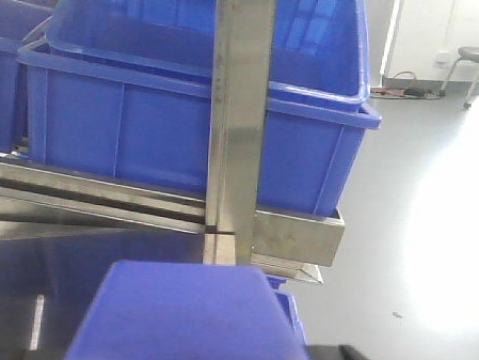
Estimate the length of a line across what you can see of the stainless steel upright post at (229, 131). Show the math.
Physical size: about 6.4 cm
Endpoints: (210, 130), (262, 133)
Size in pixels = sqrt((262 - 210)^2 + (133 - 130)^2) = 52 px
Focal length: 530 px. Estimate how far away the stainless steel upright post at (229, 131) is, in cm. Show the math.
Distance from the camera = focal length * physical size / size in pixels = 530 * 6.4 / 52 = 65.2 cm
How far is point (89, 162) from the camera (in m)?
0.75
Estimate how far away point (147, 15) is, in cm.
95.3
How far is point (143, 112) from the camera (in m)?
0.71
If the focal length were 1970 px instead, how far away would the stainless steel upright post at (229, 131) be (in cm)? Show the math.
Distance from the camera = focal length * physical size / size in pixels = 1970 * 6.4 / 52 = 242.5 cm
